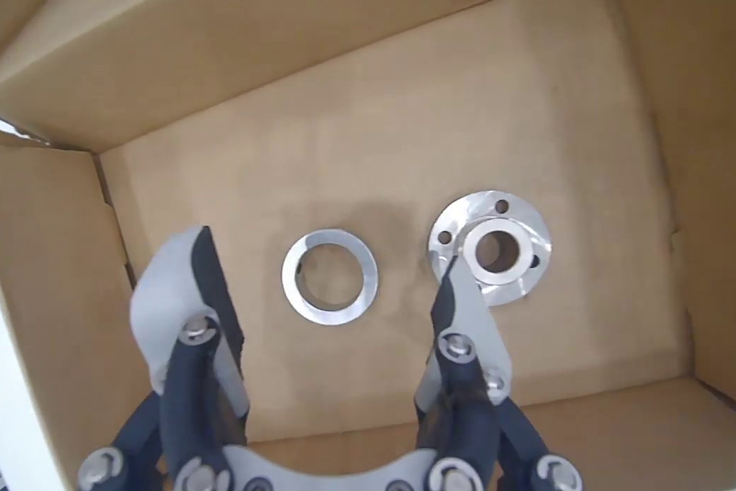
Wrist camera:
To fit around the silver washer at pixel [315, 238], the fingers should spread 4.9 cm.
